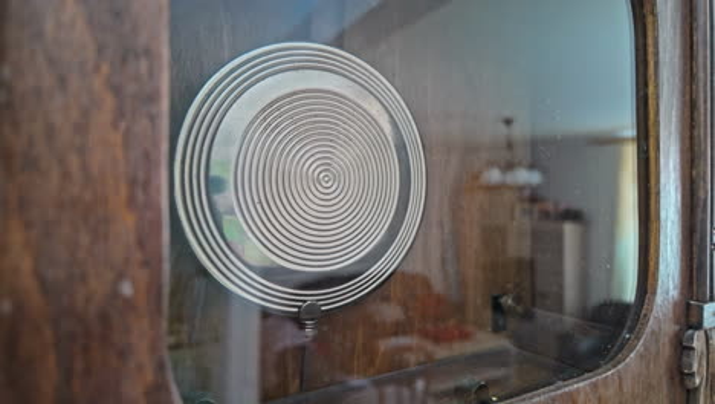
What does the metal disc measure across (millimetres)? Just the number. 160
